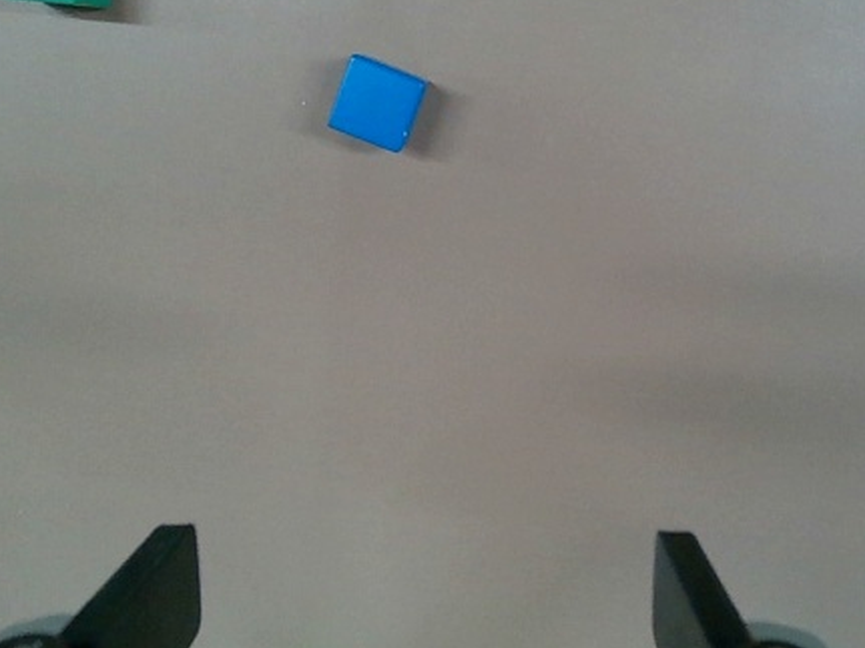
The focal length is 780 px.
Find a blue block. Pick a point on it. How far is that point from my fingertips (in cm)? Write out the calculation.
Where the fingertips would meet: pixel (435, 548), depth ≈ 16.4 cm
Blue block: pixel (376, 103), depth ≈ 50.5 cm
Ahead = object depth - fingertip depth = 50.5 - 16.4 = 34.1 cm
Right of the fingertips ≈ -6.1 cm
Down from the fingertips ≈ -16.5 cm
Straight-line distance = sqrt(ahead^2 + right^2 + down^2) = sqrt(34.1^2 + (-6.1)^2 + (-16.5)^2) = 38.4 cm
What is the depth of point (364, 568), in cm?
64.1
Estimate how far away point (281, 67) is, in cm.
54.3
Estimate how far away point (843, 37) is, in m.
0.536
